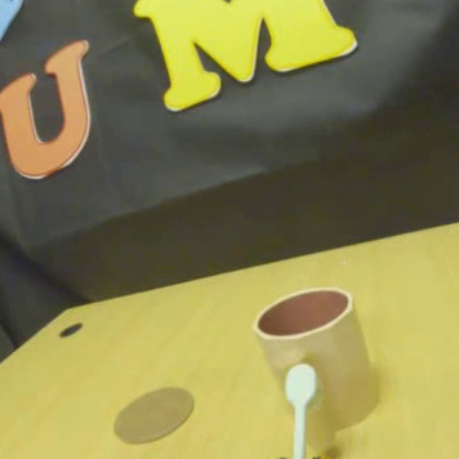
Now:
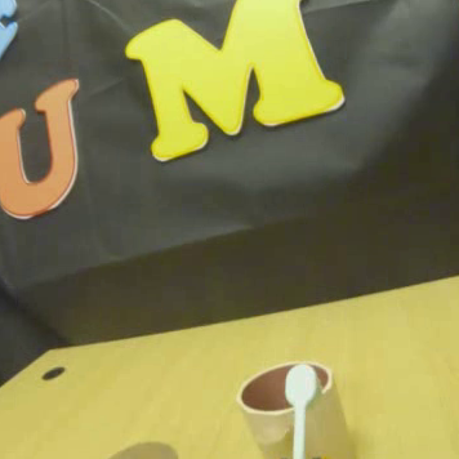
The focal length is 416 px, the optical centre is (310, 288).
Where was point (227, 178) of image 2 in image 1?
[242, 124]
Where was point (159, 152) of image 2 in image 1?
[172, 103]
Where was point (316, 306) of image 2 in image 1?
[336, 250]
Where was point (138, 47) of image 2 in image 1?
[146, 5]
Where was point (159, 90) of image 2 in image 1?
[169, 44]
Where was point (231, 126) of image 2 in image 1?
[244, 74]
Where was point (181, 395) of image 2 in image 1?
[199, 339]
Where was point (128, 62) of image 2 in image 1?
[136, 20]
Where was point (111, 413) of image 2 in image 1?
[128, 361]
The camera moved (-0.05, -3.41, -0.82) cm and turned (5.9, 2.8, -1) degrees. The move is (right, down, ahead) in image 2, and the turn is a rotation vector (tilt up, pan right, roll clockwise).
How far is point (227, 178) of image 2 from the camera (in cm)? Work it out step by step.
Same point in image 1: (242, 124)
Lens distortion: too large to triangulate
Depth ≈ 66.4 cm
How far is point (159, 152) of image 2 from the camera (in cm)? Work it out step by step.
Same point in image 1: (172, 103)
Lens distortion: too large to triangulate
Depth ≈ 67.8 cm
